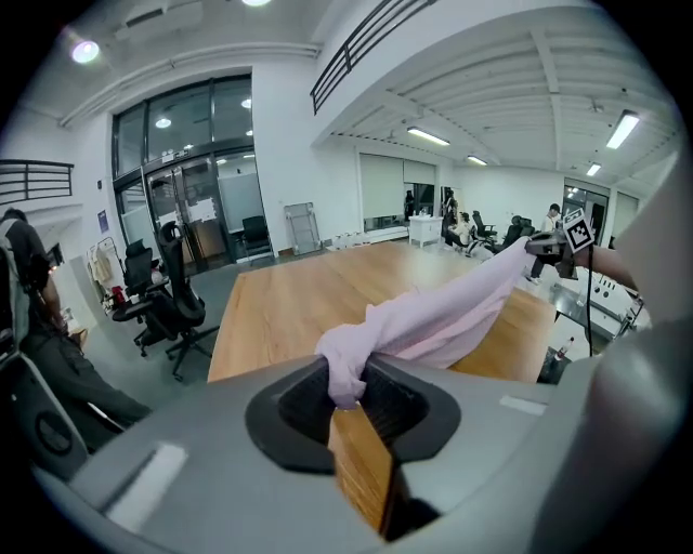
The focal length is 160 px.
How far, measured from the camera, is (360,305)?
49.0 cm

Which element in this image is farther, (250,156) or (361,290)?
(250,156)

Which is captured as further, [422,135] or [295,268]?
[422,135]

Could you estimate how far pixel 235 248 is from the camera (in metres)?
3.368

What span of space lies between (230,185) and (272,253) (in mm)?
1824

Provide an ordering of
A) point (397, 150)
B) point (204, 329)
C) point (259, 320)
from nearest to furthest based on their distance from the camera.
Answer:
point (259, 320), point (204, 329), point (397, 150)

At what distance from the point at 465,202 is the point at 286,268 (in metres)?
7.050

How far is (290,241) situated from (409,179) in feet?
13.725

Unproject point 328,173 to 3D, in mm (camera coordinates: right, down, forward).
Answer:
(-364, -2321, 3426)

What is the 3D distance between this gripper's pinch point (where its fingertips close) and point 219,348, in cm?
43.8

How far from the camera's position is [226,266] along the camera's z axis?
3.315 metres

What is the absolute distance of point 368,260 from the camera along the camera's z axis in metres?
0.827

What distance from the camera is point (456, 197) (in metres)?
5.052

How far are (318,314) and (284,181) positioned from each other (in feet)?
11.653

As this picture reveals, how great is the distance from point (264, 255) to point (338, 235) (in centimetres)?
186.6

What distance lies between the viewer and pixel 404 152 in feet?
13.216

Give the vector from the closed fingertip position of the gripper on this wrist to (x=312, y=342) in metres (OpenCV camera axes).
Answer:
(-0.085, 0.112, 0.261)

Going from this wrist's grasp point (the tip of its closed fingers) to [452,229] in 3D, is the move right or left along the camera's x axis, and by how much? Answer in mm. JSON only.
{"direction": "right", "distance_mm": 2825}

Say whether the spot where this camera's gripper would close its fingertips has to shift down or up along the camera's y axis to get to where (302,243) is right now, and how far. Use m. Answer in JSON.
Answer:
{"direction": "up", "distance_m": 0.728}

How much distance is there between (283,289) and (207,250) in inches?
150.37

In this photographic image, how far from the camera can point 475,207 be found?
4777 millimetres

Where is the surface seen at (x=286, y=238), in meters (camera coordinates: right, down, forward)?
(-1.303, -0.793, 3.517)

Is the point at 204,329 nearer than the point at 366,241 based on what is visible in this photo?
Yes

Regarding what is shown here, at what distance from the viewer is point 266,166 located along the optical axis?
9.227 ft

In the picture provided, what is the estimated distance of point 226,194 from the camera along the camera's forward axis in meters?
2.912

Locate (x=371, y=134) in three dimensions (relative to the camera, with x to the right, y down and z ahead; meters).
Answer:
(0.650, -3.293, 3.143)

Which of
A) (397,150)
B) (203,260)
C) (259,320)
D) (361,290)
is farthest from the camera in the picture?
(397,150)
